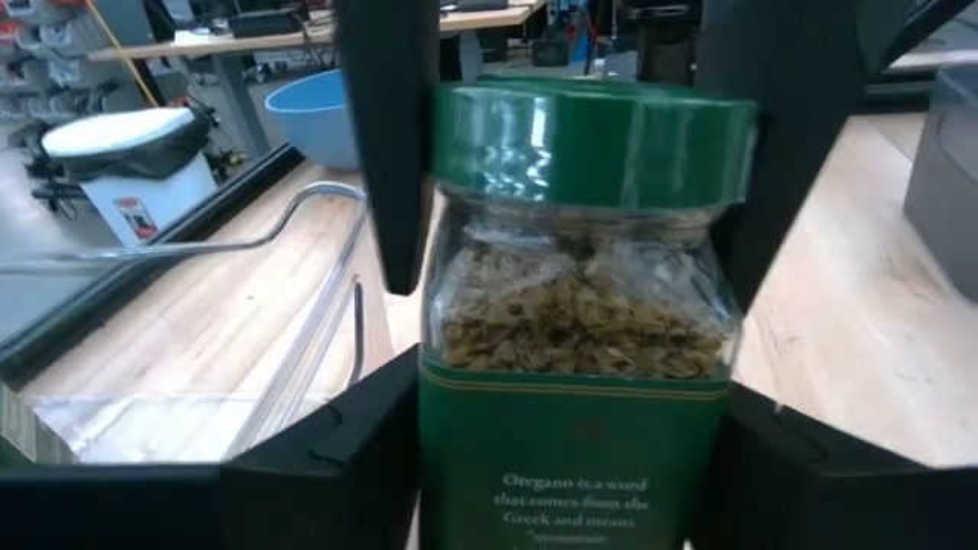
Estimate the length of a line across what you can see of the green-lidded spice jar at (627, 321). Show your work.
Actual span ≈ 4.3 cm
Edge pixels: (425, 310), (738, 328)
Apparent span = √((738 − 425)² + (328 − 310)²) = 314 px
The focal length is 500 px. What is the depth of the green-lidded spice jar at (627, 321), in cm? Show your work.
Distance from the camera = focal length × actual span ÷ apparent span = 500 × 4.3 ÷ 314 = 6.8 cm
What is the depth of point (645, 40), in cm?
44.1
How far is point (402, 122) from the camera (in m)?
0.07
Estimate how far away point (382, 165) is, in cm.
7.6
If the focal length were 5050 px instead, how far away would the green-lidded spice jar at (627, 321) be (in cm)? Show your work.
Distance from the camera = focal length × actual span ÷ apparent span = 5050 × 4.3 ÷ 314 = 69.2 cm
